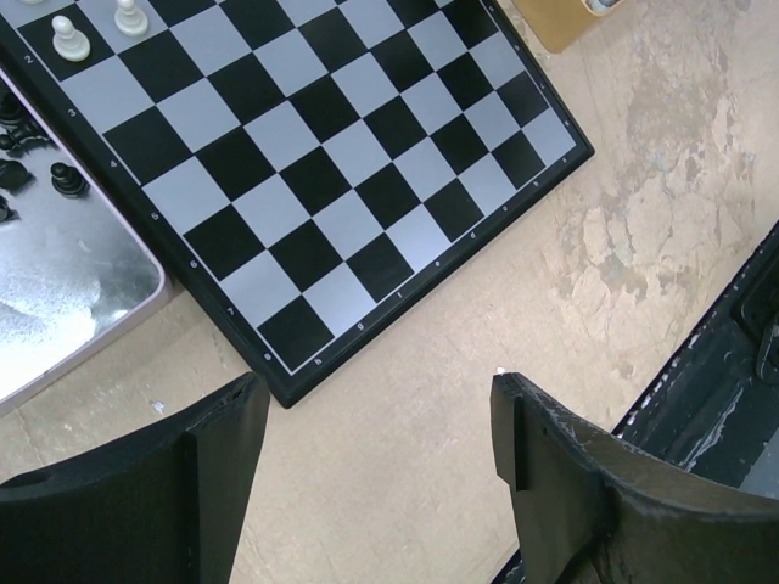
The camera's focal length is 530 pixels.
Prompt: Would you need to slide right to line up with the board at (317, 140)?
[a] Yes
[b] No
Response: [b]

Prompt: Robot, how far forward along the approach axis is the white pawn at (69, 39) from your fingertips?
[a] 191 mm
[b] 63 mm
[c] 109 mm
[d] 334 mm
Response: [a]

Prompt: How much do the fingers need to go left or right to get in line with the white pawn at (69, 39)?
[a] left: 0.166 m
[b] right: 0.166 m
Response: [a]

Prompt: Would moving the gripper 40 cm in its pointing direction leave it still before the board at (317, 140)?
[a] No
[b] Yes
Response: [a]

